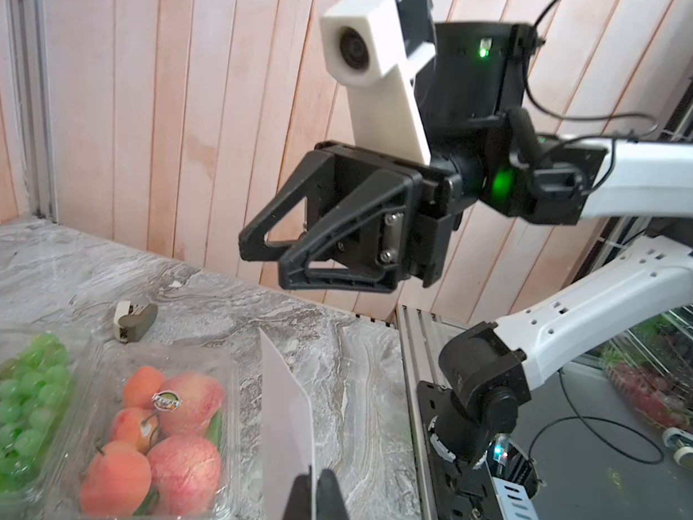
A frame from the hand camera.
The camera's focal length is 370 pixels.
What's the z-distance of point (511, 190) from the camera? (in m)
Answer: 0.294 meters
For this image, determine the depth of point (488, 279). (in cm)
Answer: 72.1 centimeters
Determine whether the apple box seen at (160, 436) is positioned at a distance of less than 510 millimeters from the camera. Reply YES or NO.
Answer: YES
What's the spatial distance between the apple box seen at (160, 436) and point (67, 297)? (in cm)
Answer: 30.5 centimeters
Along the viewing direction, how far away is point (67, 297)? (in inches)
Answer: 19.2 inches
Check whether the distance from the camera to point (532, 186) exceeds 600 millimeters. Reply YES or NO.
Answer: NO
